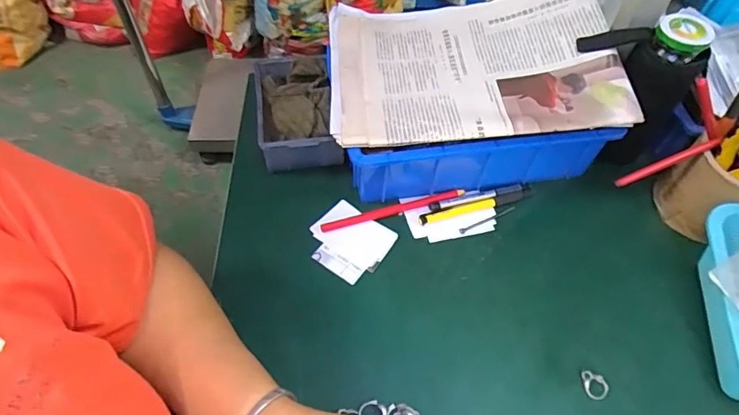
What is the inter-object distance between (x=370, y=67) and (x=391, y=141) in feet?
0.38

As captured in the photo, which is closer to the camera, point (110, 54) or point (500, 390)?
point (500, 390)

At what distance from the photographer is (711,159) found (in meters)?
0.45

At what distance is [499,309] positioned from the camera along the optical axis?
1.471 ft

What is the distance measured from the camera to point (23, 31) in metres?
1.89

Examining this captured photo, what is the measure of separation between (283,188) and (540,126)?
281mm

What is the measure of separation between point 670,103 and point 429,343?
355 mm

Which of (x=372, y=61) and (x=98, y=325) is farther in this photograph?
(x=372, y=61)

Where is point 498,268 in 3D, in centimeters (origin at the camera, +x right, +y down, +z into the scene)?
(13.3, 6.4, 47.6)

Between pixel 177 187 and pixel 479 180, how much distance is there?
4.049 feet

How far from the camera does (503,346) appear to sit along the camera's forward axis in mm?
425

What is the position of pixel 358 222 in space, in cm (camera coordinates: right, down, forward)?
(-1.2, 1.6, 49.7)

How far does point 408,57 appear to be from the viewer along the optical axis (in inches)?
20.05

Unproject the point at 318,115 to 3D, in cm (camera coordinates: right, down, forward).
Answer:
(-5.9, -10.8, 53.7)

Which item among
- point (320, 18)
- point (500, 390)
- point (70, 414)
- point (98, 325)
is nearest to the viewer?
point (70, 414)

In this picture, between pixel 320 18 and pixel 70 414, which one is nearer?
pixel 70 414

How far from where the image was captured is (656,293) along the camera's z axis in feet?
1.52

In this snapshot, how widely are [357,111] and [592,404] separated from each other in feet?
1.13

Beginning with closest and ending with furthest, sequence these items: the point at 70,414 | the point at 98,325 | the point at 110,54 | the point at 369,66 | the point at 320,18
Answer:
1. the point at 70,414
2. the point at 98,325
3. the point at 369,66
4. the point at 320,18
5. the point at 110,54

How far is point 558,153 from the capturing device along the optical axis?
489 millimetres

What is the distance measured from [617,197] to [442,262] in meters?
0.23

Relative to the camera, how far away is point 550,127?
431 mm

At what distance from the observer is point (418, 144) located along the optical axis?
17.62 inches
